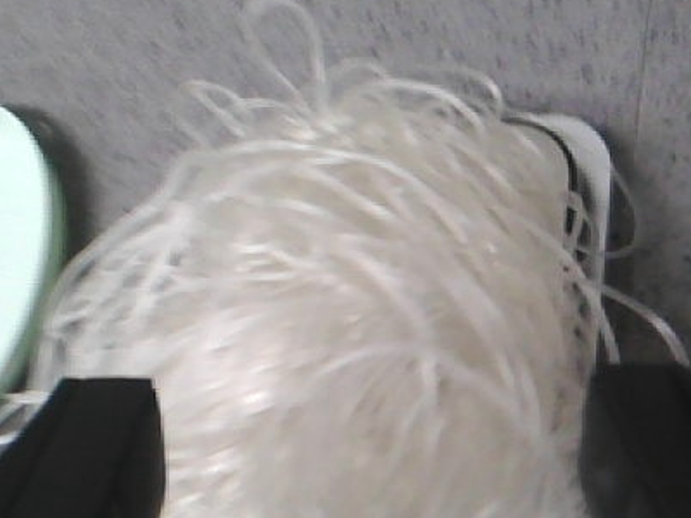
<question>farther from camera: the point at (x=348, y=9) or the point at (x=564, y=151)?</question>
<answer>The point at (x=348, y=9)</answer>
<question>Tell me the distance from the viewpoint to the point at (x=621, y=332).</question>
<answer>26 centimetres</answer>
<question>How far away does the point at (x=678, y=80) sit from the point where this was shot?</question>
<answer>27 centimetres</answer>
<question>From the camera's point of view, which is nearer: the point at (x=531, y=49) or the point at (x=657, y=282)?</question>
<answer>The point at (x=657, y=282)</answer>
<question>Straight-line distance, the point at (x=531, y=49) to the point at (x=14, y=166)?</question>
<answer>24 centimetres</answer>
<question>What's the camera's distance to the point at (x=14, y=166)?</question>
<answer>40 centimetres</answer>
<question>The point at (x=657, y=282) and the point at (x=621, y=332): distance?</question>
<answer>2 centimetres</answer>
